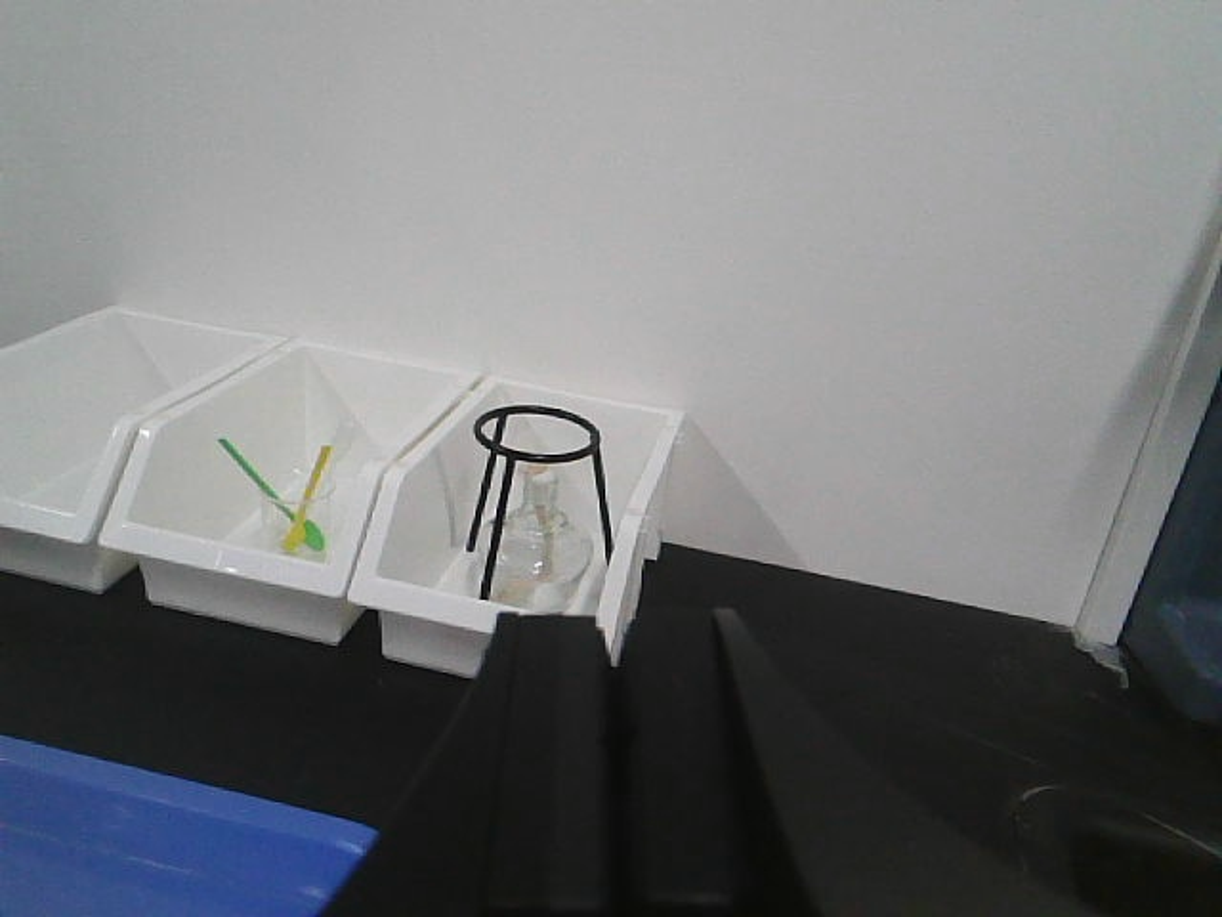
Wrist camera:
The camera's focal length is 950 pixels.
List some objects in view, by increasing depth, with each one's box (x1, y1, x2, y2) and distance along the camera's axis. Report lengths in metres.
1. blue plastic tray: [0, 736, 376, 917]; 0.431 m
2. white plastic bin: [349, 378, 682, 676]; 0.600 m
3. clear glass flask: [470, 464, 592, 613]; 0.614 m
4. white plastic bin: [101, 342, 477, 644]; 0.627 m
5. white plastic bin: [0, 308, 284, 592]; 0.734 m

